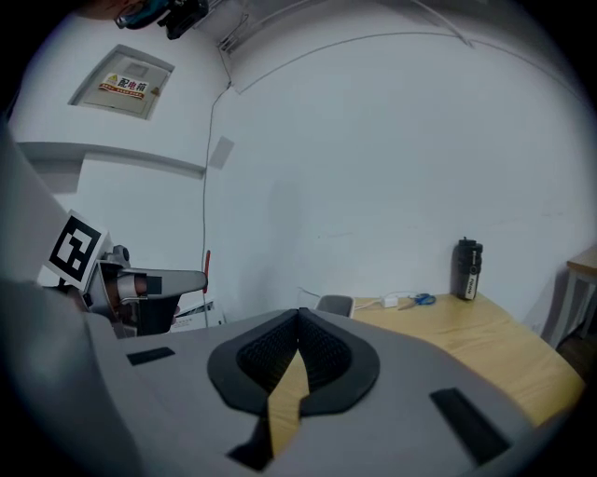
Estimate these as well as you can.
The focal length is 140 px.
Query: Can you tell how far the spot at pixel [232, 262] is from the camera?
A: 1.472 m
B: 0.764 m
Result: B
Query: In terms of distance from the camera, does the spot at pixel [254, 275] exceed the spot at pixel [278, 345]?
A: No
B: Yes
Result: B
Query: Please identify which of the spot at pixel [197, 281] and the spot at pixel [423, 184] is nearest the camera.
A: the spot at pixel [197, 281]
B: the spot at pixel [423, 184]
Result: A
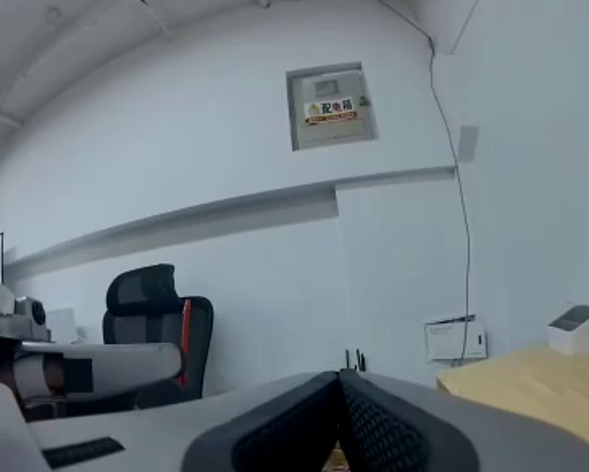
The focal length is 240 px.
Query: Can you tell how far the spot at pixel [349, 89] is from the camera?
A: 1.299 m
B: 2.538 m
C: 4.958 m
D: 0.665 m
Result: A
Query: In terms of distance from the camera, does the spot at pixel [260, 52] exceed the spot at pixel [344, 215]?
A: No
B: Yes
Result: B
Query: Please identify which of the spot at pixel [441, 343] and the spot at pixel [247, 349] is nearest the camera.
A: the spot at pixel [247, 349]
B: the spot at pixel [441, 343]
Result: B
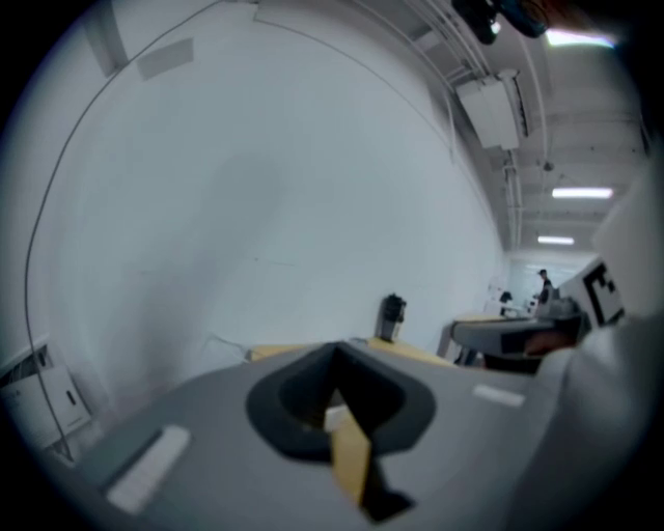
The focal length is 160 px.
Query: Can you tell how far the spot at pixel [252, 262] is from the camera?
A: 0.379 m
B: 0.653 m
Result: A
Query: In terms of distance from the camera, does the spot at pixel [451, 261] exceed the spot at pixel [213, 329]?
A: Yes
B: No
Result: A
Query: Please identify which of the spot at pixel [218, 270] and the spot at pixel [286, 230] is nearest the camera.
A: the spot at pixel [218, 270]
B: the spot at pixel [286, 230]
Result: A
